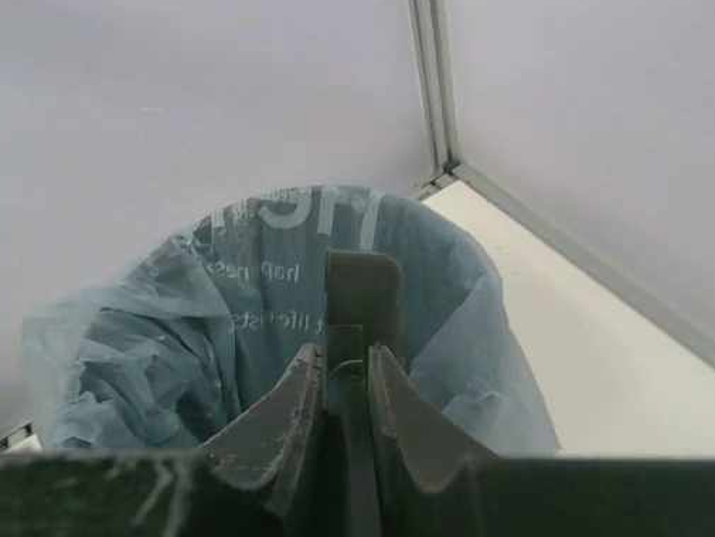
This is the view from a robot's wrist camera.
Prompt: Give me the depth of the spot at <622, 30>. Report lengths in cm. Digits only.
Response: 44.9

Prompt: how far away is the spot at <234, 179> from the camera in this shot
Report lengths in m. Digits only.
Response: 0.662

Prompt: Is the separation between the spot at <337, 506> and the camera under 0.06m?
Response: No.

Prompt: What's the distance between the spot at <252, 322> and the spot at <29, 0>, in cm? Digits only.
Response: 33.8

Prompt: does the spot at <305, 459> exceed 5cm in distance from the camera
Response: Yes.

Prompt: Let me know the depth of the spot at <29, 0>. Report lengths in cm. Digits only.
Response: 46.3

